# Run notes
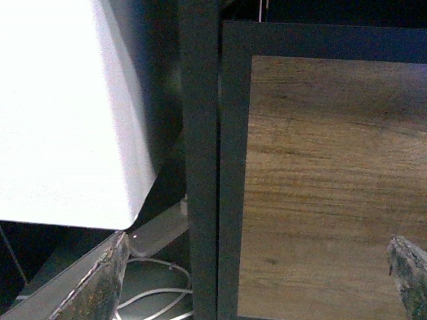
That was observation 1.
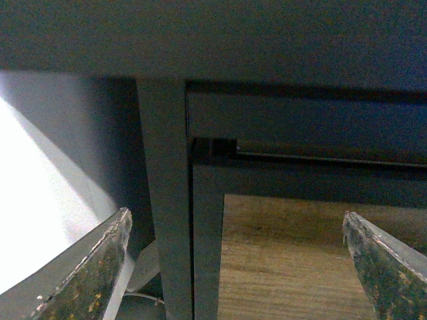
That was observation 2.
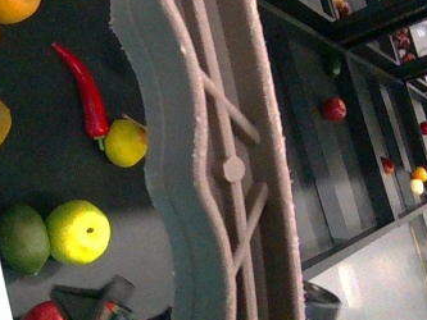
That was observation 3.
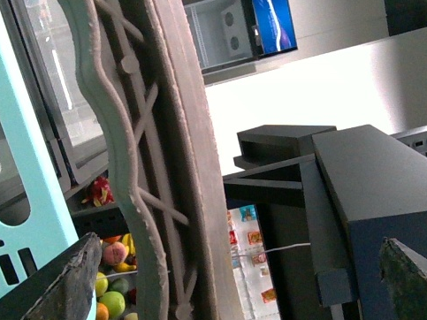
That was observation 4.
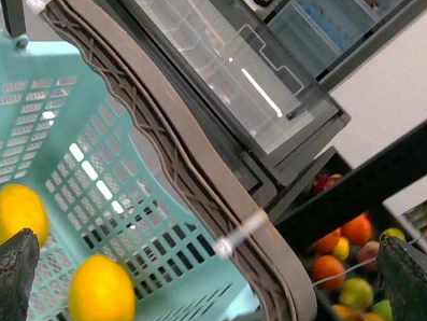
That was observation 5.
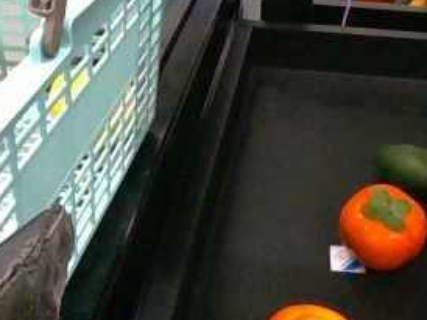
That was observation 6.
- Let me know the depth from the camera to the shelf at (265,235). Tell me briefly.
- It's 0.672 meters away.
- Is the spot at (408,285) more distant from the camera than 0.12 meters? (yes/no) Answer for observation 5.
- no
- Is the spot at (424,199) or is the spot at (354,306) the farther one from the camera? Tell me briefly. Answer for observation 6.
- The spot at (424,199) is more distant.
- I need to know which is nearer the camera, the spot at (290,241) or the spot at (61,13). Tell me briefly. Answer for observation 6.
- The nearer one is the spot at (61,13).
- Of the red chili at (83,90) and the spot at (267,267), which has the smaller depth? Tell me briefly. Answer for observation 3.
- The spot at (267,267) sits closer.
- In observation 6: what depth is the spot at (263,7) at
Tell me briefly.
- 0.956 meters or so.
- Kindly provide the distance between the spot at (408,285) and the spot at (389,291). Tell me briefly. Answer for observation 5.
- About 0.009 meters apart.
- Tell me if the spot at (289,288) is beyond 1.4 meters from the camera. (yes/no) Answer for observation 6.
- no
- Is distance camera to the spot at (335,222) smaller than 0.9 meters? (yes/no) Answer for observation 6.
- yes
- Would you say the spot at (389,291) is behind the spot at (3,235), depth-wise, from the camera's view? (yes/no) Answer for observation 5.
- no
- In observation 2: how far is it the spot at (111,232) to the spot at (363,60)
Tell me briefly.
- roughly 0.137 meters
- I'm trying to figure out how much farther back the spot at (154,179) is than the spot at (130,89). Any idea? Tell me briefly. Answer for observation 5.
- Around 0.234 meters, I think.
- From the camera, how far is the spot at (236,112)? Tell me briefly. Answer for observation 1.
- That's 0.331 meters.
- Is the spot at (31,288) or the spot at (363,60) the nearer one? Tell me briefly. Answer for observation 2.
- That's the spot at (31,288).
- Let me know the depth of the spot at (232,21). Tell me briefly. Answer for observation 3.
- Its depth is about 0.074 meters.
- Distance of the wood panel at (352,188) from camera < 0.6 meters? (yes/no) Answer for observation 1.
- yes
